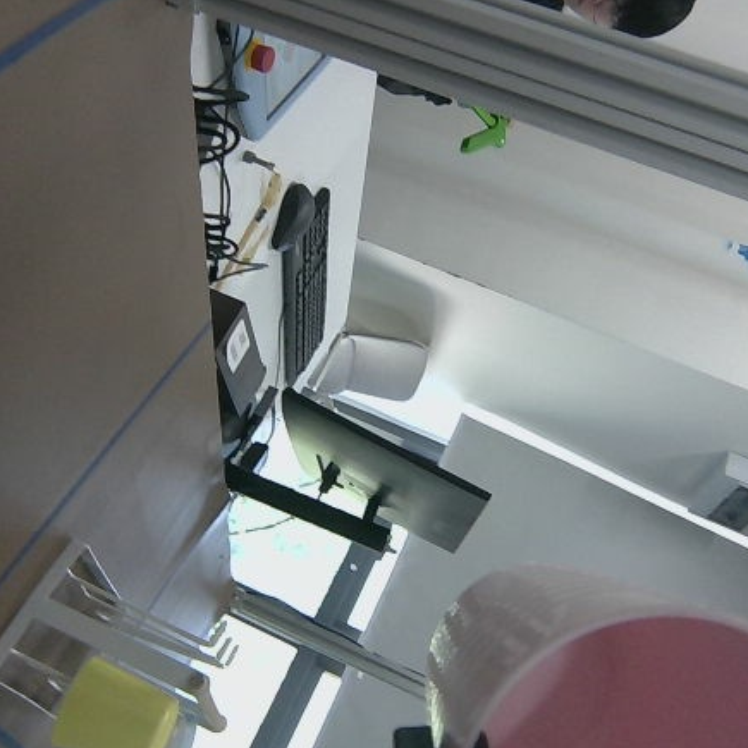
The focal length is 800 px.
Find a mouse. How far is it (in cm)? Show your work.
Pixel: (300, 207)
Opposite edges: (283, 250), (305, 185)
Span in the image = sqrt((305 - 283)^2 + (250 - 185)^2) = 69 px
True span ≈ 10.3 cm
Depth = focal length * true span / span in the image = 800 * 10.3 / 69 = 119.4 cm
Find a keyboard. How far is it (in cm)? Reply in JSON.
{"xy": [306, 258], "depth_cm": 134.1}
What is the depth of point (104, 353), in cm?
65.1
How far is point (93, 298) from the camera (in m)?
0.603
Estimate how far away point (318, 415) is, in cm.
108.1
